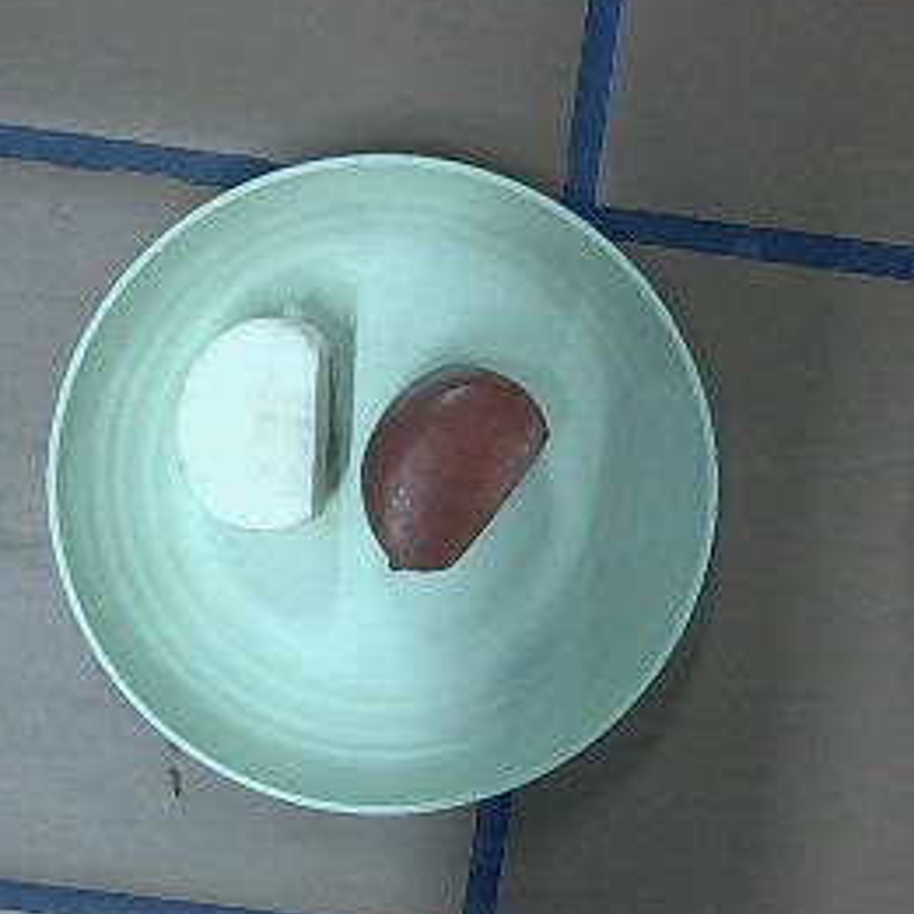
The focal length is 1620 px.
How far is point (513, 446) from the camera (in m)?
0.473
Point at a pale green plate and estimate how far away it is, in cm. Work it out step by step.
Position in the image: (337, 681)
Endpoints: (50, 485), (716, 485)
Apparent size = 716 - 50 = 666 px
Physical size ≈ 19.9 cm
Distance from the camera = focal length · physical size / apparent size = 1620 · 19.9 / 666 = 48.4 cm
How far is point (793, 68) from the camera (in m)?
0.497
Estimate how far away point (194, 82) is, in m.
0.496
